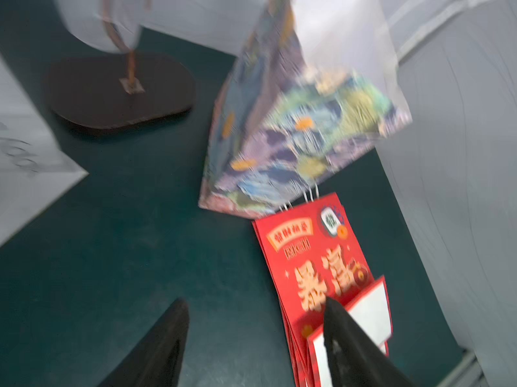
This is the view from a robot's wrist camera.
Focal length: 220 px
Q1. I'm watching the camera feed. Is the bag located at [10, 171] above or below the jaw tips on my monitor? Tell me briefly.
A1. In the picture, the bag located at [10, 171] is above the jaw tips.

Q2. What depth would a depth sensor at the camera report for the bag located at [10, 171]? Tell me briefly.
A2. 20.9 centimeters, roughly.

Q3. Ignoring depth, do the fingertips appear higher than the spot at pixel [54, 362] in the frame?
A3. Yes.

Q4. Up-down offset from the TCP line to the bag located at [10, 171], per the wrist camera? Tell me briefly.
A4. Nudge it 0.7 centimeters up.

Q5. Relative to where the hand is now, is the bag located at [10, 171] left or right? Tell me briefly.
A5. The answer is left.

